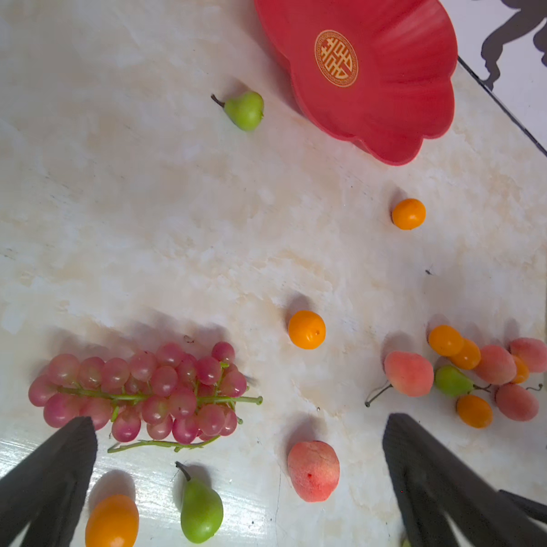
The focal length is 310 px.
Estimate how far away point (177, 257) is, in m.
0.25
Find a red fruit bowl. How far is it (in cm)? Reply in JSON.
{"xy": [367, 55], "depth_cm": 36.1}
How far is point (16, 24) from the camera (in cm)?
21.9
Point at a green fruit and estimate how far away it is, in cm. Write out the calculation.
Location: (203, 506)
Edge pixels: (182, 503), (220, 499)
Size in the image = √((220 - 182)² + (503 - 499)²) = 38 px
True size ≈ 2.8 cm
Depth = focal length · true size / size in the image = 310 · 2.8 / 38 = 22.8 cm
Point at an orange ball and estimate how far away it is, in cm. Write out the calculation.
Location: (307, 329)
Edge pixels: (288, 330), (325, 330)
Size in the image = 325 - 288 = 37 px
True size ≈ 3.1 cm
Depth = focal length · true size / size in the image = 310 · 3.1 / 37 = 26.0 cm
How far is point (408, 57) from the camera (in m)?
0.36
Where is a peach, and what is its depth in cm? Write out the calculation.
Location: (312, 462)
Edge pixels: (289, 472), (339, 470)
Size in the image = √((339 - 289)² + (472 - 470)²) = 50 px
True size ≈ 4.1 cm
Depth = focal length · true size / size in the image = 310 · 4.1 / 50 = 25.4 cm
